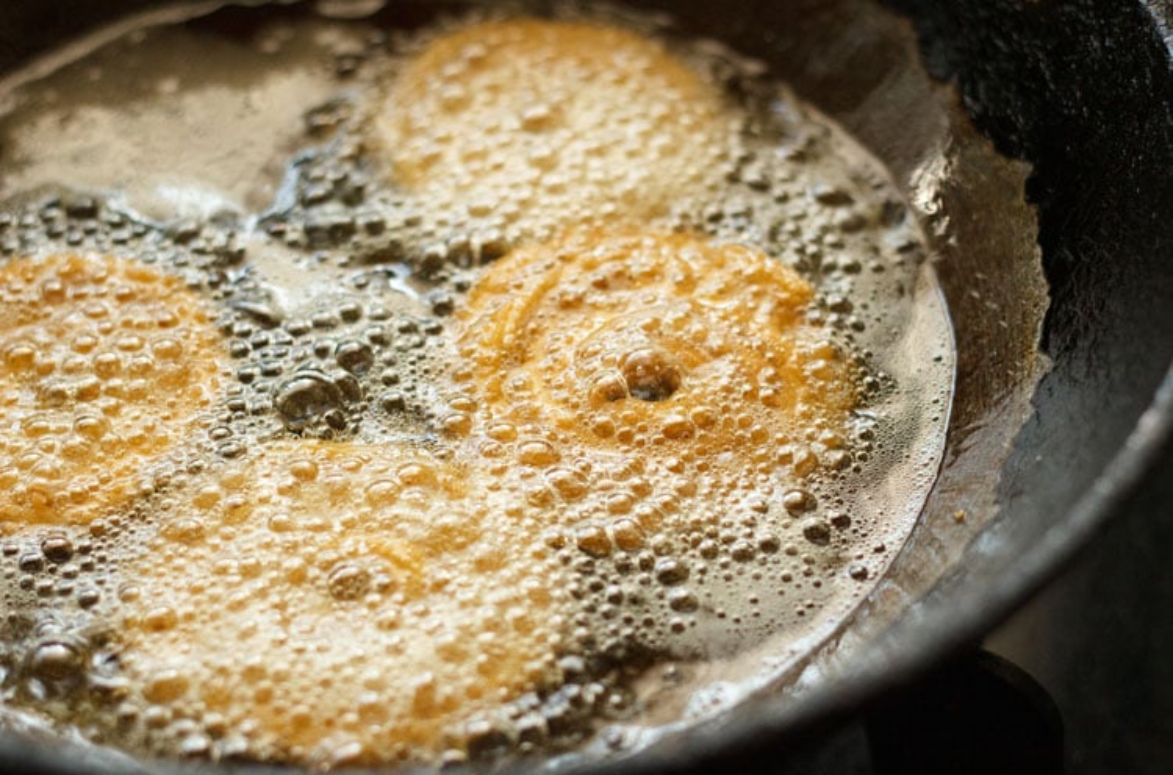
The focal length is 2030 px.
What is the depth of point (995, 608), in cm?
33.5
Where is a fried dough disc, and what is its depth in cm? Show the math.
Position in the image: (337, 605)
Endpoints: (130, 596), (556, 617)
Size in pixels = √((556 - 130)² + (617 - 596)²) = 427 px
True size ≈ 8.3 cm
Distance = focal length · true size / size in pixels = 2030 · 8.3 / 427 = 39.5 cm
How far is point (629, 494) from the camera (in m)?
0.417
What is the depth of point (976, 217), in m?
0.474
